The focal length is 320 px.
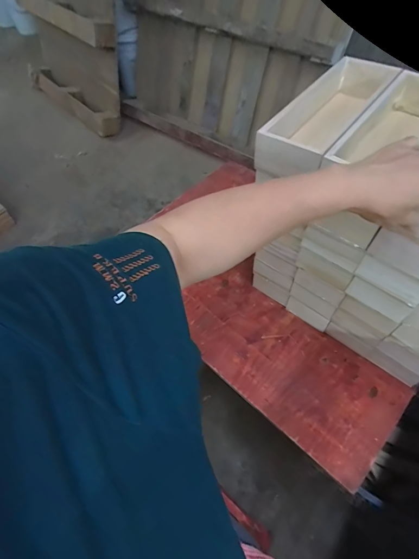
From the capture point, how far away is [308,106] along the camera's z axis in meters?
0.539

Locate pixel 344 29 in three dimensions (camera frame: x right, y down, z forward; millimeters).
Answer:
(580, -1071, 1382)

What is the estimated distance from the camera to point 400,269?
0.465 metres

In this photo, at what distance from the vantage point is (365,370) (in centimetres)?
69.9

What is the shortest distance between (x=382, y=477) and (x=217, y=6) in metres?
2.128

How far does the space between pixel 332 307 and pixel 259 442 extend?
1.817 ft

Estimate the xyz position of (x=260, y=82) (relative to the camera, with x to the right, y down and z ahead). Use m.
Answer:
(0.253, -0.982, 1.605)

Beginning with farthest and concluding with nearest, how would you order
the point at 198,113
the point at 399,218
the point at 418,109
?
the point at 198,113 → the point at 418,109 → the point at 399,218

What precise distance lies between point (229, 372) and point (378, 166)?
512 mm

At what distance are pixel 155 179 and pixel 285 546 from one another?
1.752m

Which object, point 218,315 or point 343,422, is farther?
point 218,315

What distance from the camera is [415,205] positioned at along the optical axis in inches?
13.00

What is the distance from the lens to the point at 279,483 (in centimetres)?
95.8

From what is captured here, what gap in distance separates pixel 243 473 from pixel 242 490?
0.147ft

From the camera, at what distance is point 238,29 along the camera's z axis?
140.3cm

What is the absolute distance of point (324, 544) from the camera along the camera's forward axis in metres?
0.879

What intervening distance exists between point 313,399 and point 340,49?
1.377m

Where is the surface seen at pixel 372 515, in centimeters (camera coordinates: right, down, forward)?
(44.8, 65.0, 88.9)

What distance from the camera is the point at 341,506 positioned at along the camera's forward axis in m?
0.911

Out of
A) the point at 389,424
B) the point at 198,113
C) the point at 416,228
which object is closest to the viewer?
the point at 416,228

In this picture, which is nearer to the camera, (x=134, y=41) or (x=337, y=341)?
(x=337, y=341)

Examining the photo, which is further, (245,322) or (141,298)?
(245,322)

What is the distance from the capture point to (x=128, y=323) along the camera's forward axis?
0.672 feet
